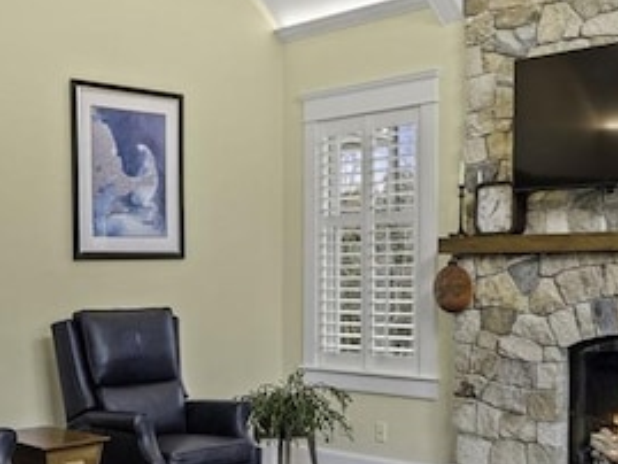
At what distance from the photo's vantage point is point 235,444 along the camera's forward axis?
189 inches

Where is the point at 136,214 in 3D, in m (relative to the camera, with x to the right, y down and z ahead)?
(-1.03, -0.10, 5.82)

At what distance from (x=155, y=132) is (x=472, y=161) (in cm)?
189

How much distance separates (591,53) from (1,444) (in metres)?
3.41

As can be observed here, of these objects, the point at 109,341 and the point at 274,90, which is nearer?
the point at 109,341

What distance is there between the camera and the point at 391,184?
6.06m

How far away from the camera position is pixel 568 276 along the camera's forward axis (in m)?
5.11

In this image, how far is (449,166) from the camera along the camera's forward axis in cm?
576

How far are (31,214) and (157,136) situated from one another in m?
0.98

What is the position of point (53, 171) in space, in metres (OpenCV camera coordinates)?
(-1.43, -0.34, 5.46)

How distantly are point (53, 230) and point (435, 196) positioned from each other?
7.25 ft

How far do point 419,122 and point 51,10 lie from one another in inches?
87.0

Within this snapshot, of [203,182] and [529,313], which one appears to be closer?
[529,313]

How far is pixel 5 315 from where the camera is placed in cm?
522

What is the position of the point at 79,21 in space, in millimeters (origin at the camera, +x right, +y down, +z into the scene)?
(-1309, -1191, 5611)

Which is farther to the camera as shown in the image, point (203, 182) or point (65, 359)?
point (203, 182)

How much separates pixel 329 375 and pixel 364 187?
48.7 inches

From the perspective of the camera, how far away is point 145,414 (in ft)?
16.2

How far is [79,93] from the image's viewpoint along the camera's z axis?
5.57 m

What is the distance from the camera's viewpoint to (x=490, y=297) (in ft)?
17.8

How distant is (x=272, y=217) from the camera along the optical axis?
6.63 m
